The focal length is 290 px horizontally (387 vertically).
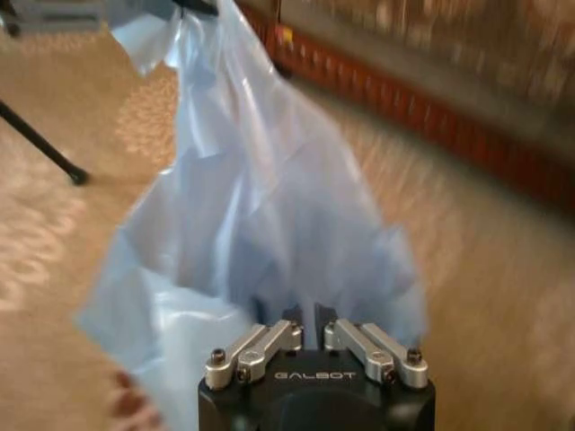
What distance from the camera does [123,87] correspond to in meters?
0.84

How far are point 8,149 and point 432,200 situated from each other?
3.307ft

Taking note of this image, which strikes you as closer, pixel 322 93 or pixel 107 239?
pixel 107 239

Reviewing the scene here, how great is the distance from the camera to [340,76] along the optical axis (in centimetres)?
79.1

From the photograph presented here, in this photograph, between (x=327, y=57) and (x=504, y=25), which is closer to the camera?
(x=504, y=25)

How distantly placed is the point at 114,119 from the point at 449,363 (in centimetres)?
87.5

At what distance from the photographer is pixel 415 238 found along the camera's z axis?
26.54 inches

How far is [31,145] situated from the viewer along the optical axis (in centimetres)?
67.0

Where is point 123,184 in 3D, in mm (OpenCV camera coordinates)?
(-374, -63, 652)

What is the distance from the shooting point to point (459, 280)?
622 millimetres

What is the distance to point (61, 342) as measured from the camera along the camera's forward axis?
45.9 cm

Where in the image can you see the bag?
(260, 206)

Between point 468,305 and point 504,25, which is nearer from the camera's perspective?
point 504,25

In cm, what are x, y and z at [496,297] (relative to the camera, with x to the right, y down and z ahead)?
(43.1, 11.9, 60.8)

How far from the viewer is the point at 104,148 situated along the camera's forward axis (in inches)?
27.52

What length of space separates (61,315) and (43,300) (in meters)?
0.04

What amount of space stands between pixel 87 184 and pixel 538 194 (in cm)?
101.1

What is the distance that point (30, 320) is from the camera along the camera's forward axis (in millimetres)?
472
